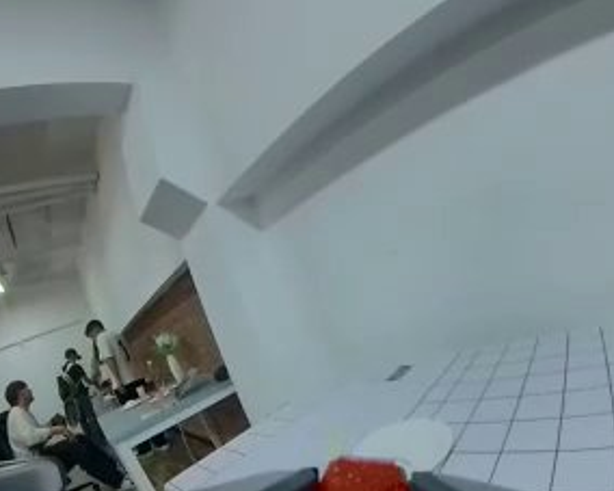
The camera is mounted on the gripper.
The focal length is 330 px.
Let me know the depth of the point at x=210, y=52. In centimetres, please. 117.2
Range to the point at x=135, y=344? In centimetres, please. 334.3
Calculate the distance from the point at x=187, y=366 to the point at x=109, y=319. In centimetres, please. 207.3
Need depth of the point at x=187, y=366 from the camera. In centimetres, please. 231.9
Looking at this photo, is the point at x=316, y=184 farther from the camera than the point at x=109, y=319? no
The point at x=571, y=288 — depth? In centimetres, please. 55.3
